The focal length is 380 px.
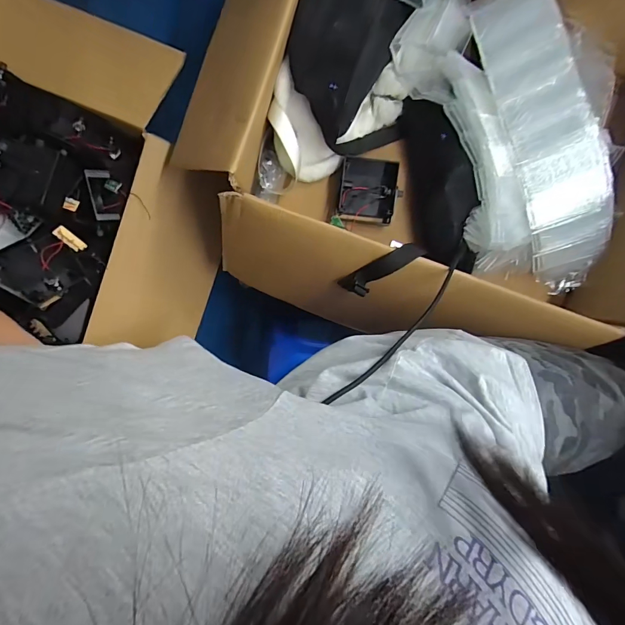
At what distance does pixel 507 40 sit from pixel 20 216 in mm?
736

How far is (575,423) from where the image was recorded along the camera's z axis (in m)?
0.437

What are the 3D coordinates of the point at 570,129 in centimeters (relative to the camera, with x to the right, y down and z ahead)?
(32.5, -23.0, 47.9)

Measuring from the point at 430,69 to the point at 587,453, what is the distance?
544 mm

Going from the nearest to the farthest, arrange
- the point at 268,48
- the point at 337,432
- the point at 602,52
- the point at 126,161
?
1. the point at 337,432
2. the point at 268,48
3. the point at 602,52
4. the point at 126,161

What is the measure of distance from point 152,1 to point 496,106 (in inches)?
36.23

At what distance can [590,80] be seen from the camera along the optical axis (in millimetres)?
545

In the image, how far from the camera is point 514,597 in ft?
0.554

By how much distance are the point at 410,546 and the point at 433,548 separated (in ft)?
0.040

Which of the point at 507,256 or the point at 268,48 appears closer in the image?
the point at 268,48

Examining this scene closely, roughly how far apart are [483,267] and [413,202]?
15.6 centimetres

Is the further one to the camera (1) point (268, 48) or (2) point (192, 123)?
(2) point (192, 123)

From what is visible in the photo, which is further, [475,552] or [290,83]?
[290,83]

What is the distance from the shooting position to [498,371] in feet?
1.326

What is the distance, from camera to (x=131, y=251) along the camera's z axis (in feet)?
2.096

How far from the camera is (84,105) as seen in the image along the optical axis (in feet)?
2.143

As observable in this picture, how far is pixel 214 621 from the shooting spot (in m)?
0.108

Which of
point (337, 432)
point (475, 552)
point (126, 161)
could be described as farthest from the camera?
point (126, 161)

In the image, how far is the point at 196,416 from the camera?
0.690ft

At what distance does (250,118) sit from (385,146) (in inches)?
8.99

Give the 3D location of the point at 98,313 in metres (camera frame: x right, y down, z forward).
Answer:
(-0.356, 0.001, 0.635)

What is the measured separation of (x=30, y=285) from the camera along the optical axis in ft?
1.968

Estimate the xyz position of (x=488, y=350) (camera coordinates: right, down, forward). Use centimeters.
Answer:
(19.2, 4.1, 41.6)
